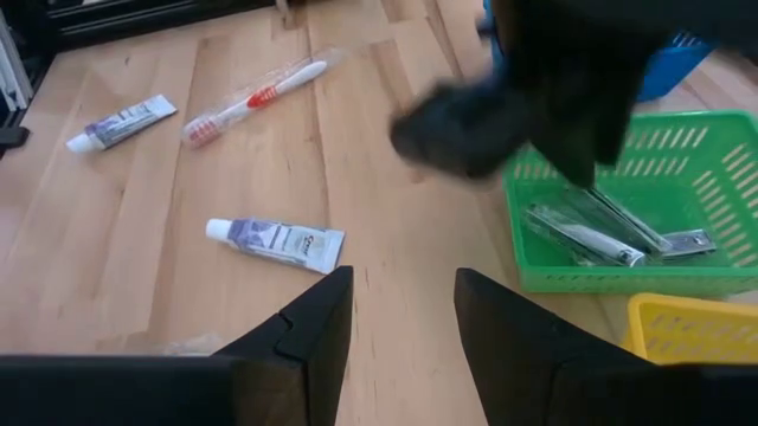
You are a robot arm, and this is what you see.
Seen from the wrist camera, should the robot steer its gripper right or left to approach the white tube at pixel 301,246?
left
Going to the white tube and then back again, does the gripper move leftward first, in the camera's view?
yes
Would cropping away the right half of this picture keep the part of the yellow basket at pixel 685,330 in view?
no
